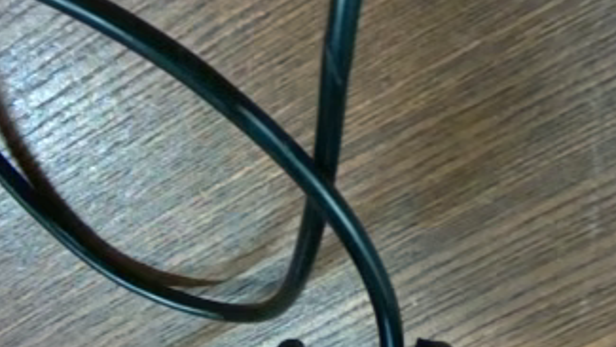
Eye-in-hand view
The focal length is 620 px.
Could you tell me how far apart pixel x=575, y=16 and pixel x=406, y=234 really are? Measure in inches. 2.0in
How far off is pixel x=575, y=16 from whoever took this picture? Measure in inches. 3.9in
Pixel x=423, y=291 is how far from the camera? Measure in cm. 12.1cm
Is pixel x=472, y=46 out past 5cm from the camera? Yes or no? yes
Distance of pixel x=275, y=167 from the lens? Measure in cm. 11.5cm
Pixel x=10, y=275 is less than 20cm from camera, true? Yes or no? yes
